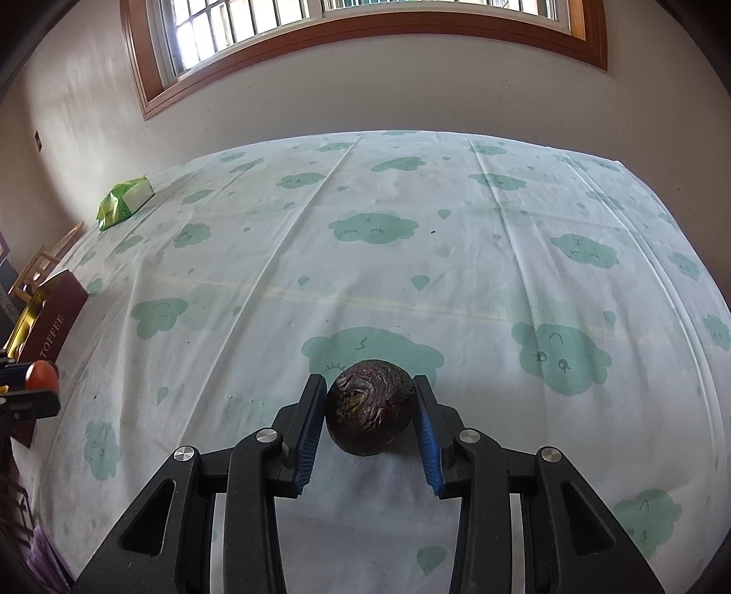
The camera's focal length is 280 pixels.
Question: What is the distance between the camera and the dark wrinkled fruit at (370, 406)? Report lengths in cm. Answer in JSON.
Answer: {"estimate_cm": 9.6}

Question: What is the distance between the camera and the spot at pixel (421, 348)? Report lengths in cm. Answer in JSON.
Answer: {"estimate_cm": 14.4}

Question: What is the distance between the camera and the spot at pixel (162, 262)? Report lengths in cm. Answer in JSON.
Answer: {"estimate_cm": 24.2}

